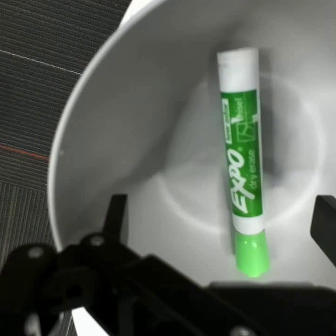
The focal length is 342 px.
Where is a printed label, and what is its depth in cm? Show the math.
Location: (241, 147)
Edges: (239, 92), (249, 216)
Span in pixels = sqrt((249 - 239)**2 + (216 - 92)**2) = 124 px
Real span ~ 6.3 cm
Depth = focal length * real span / span in pixels = 342 * 6.3 / 124 = 17.4 cm
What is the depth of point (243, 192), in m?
0.17
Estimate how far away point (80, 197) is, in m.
0.15
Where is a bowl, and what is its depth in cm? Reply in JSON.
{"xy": [110, 140], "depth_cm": 15.5}
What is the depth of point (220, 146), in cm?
18.5
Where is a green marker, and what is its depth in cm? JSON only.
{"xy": [247, 172], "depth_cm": 16.6}
